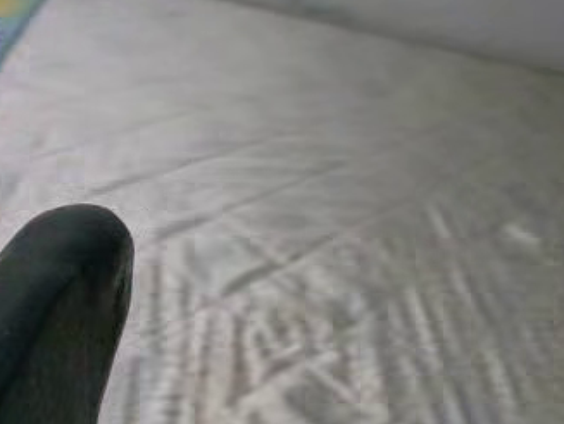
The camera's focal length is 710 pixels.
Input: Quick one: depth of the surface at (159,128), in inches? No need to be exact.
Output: 33 inches
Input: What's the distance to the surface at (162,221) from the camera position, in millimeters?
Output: 699 millimeters
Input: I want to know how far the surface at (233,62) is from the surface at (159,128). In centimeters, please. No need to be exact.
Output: 26 centimeters
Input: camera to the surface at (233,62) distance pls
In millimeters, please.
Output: 1064 millimeters
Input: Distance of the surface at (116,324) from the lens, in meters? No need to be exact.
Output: 0.10 meters
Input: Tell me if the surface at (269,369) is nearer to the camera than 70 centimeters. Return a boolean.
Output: true
